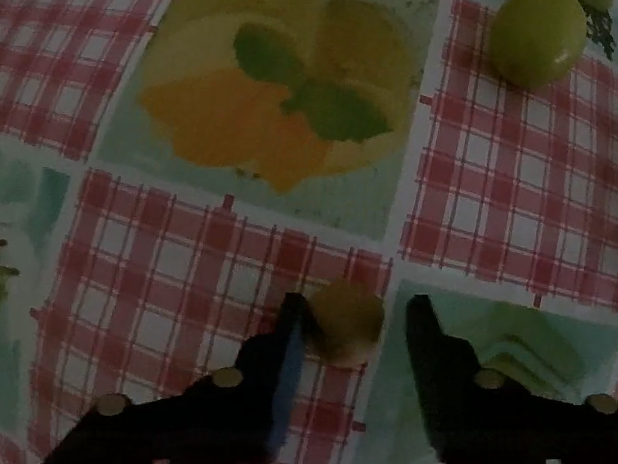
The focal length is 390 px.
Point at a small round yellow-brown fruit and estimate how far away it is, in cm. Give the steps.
Position in the image: (347, 314)
Opposite edges: (314, 322), (382, 323)
Size in pixels = sqrt((382 - 314)**2 + (323 - 322)**2) = 68 px
Actual size ~ 2.1 cm
Depth = focal length * actual size / size in pixels = 390 * 2.1 / 68 = 12.0 cm
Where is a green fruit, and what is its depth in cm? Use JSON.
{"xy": [539, 29], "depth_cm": 12.7}
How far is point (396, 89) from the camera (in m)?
0.148
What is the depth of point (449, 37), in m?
0.156
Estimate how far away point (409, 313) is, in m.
0.116
